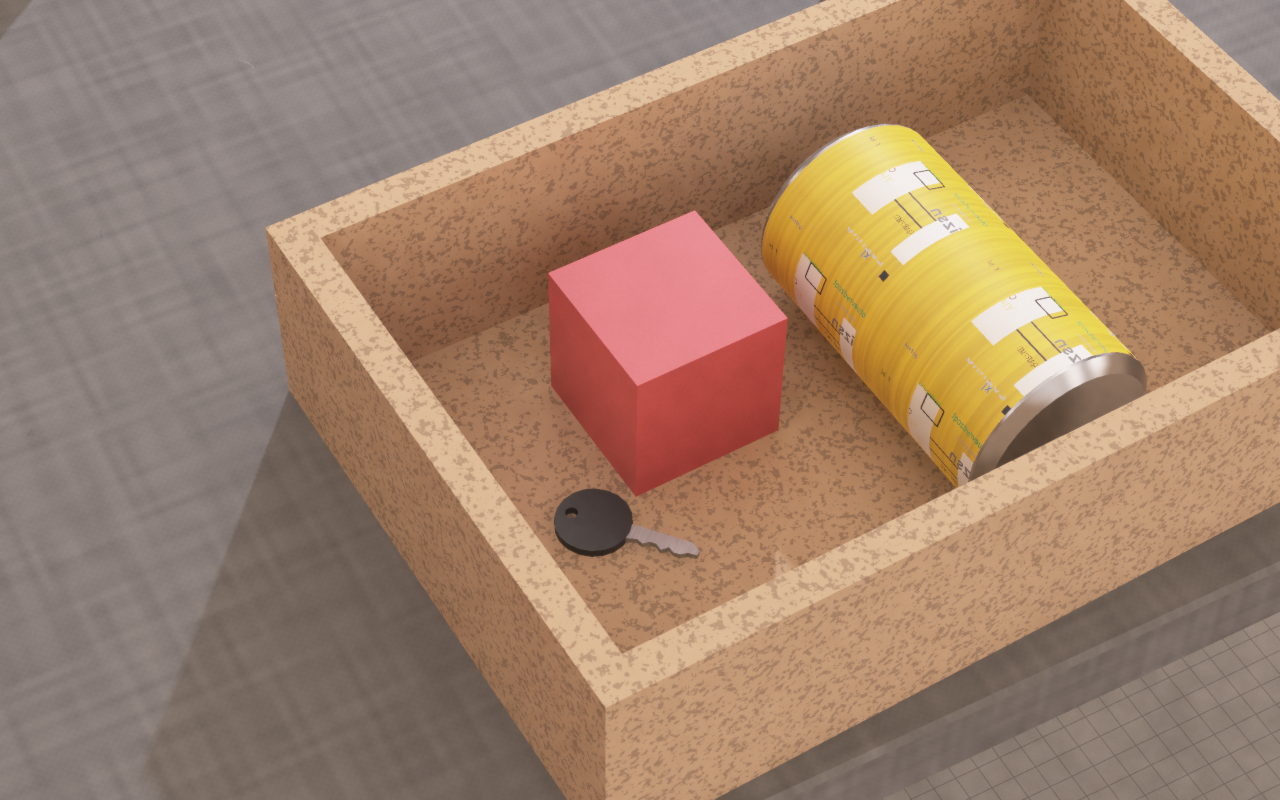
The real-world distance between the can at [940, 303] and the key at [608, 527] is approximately 5 in.
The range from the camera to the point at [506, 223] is 31 in.
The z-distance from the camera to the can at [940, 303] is 30 in.
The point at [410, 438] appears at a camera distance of 28 in.
